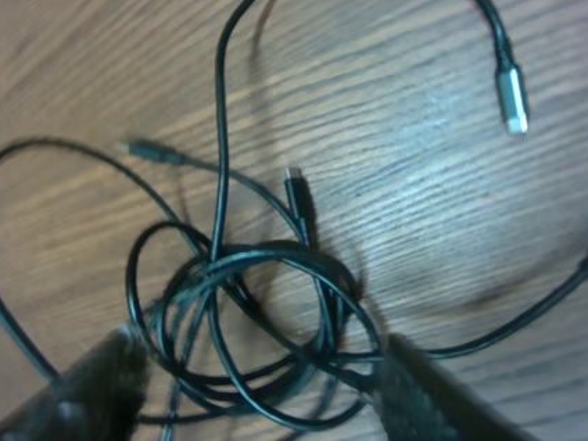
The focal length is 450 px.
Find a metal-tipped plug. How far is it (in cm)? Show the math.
Position in the image: (509, 75)
Endpoints: (507, 68), (519, 133)
Size in the image = √((519 − 507)² + (133 − 68)²) = 66 px
Physical size ≈ 3.0 cm
Distance from the camera = focal length × physical size / size in the image = 450 × 3.0 / 66 = 20.5 cm
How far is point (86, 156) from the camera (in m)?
0.31
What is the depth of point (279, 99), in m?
0.26
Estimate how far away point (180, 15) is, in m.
0.29
